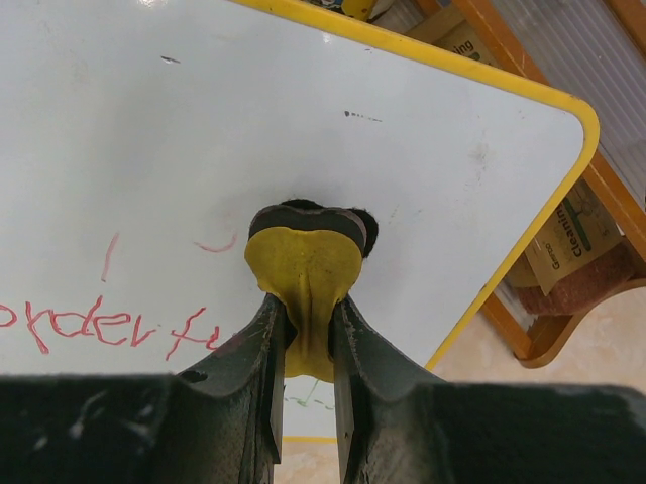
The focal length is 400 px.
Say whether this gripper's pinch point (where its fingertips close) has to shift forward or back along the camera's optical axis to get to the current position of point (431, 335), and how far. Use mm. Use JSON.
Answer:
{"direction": "forward", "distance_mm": 44}

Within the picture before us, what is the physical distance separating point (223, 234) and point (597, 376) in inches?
18.15

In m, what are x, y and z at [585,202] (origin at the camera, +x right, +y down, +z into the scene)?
(0.241, -0.040, 0.358)

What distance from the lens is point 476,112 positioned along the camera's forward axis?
0.133m

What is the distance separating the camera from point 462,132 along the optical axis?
5.36 inches

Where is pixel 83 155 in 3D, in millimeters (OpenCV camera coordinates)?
(-87, -33, 143)

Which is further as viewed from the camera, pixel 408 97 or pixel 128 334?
pixel 128 334

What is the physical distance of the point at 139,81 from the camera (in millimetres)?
127

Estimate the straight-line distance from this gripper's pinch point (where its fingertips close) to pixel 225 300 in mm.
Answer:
54

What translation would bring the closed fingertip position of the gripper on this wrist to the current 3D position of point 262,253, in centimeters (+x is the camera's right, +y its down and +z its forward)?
(-1.4, -1.8, -3.1)

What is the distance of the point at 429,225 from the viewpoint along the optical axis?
15.7 centimetres

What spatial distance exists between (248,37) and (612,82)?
0.973ft

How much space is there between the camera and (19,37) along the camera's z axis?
0.121 m

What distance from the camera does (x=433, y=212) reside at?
6.04 inches

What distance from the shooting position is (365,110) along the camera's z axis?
0.432 feet

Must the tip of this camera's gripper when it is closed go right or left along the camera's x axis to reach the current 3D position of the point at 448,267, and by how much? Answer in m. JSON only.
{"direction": "right", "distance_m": 0.057}

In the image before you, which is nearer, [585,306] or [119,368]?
[119,368]

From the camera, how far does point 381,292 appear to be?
178 mm

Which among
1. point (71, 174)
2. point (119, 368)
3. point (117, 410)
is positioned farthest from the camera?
point (119, 368)

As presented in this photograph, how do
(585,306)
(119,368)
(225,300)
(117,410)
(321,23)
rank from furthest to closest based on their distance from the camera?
(585,306) > (119,368) > (225,300) > (321,23) > (117,410)

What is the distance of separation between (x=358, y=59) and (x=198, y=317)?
13.4 cm

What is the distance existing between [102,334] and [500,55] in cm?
28.1

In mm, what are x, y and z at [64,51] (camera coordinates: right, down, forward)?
(-81, -61, 123)

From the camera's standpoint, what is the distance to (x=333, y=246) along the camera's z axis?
0.378 feet

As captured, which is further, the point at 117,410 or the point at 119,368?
the point at 119,368

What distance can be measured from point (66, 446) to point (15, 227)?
17.1cm

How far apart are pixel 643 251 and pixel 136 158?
1.008 ft
